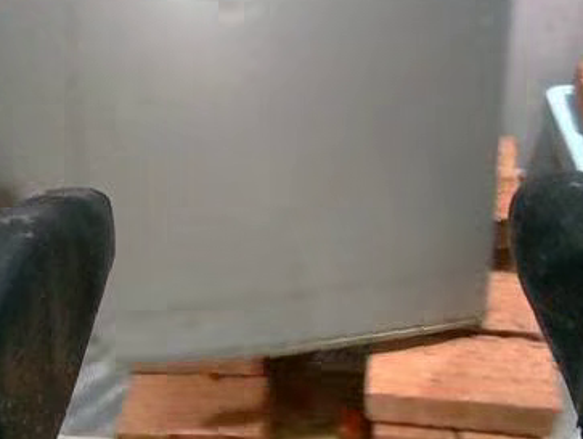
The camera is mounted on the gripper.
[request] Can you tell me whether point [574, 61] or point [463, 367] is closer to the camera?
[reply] Point [463, 367].
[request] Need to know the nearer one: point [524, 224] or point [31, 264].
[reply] Point [31, 264].
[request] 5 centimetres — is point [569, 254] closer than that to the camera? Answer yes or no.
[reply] No.
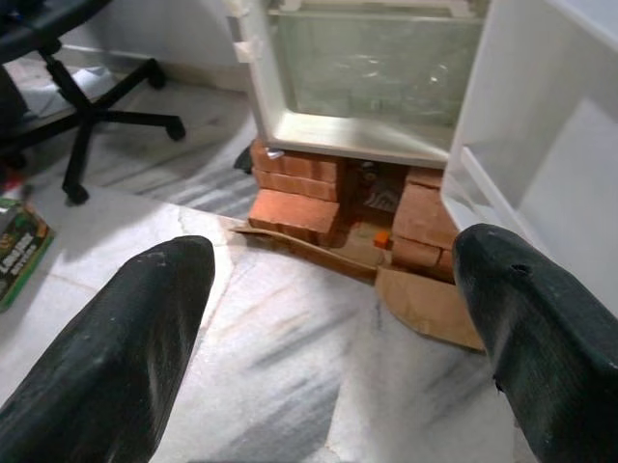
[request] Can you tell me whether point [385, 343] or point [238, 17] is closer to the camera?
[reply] Point [238, 17].
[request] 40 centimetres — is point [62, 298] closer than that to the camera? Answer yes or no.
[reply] No.
